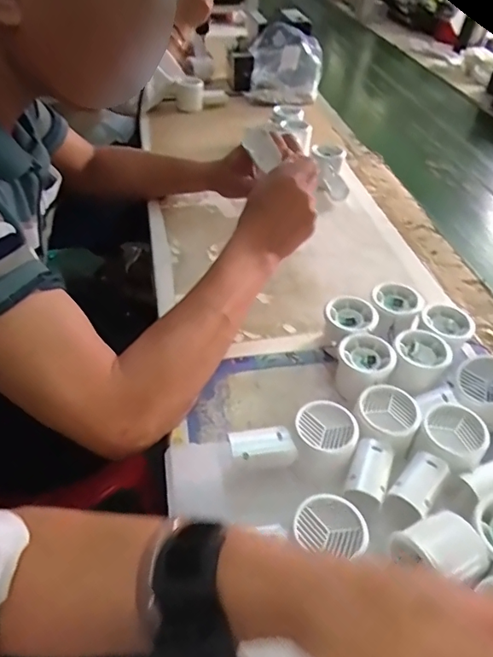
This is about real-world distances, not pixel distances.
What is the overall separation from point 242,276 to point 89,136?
65.5 centimetres

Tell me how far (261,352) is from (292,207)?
0.168 meters

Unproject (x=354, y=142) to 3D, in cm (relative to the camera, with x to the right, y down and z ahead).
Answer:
(22.1, -38.1, 100.5)

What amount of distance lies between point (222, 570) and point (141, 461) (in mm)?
506

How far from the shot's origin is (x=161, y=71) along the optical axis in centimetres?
97.1

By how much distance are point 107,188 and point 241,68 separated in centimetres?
57.2

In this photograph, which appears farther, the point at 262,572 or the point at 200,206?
the point at 200,206

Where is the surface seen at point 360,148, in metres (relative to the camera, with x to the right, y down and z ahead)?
(0.229, -0.361, 0.984)

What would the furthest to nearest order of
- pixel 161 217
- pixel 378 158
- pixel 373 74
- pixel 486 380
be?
pixel 373 74, pixel 378 158, pixel 161 217, pixel 486 380

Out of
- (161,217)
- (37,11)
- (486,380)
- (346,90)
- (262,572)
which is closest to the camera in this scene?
(262,572)

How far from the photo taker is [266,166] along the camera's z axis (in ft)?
2.084

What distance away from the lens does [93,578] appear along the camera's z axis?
10.86 inches

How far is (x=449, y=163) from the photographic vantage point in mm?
967

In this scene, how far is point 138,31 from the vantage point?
1.803 ft

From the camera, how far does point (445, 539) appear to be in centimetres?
36.3

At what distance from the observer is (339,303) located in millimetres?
556

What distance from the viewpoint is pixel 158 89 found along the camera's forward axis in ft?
3.289

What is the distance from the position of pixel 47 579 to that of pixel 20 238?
27.1 centimetres

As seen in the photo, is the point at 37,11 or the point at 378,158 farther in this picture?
the point at 378,158

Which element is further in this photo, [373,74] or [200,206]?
[373,74]

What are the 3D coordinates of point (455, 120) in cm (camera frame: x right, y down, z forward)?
(59.7, -59.2, 139.6)

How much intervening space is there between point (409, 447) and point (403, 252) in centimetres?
33.8

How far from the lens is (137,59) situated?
1.946 feet
